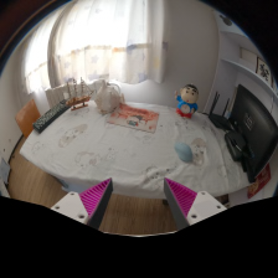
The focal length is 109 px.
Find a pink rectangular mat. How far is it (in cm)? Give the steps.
Position in the image: (133, 118)
Endpoints: (113, 112), (157, 122)
Apparent size = sqrt((157 - 113)^2 + (122 - 112)^2) = 45 px
Actual size ≈ 26.1 cm
Distance = focal length * actual size / apparent size = 109 * 26.1 / 45 = 63.2 cm
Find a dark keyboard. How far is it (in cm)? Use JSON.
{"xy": [52, 117], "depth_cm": 51.6}
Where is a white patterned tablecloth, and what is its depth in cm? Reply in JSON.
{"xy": [112, 155], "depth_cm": 41.7}
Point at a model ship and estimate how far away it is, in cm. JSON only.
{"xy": [77, 94], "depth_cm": 61.7}
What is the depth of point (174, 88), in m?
0.839
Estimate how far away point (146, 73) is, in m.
0.760
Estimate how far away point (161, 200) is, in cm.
97.8
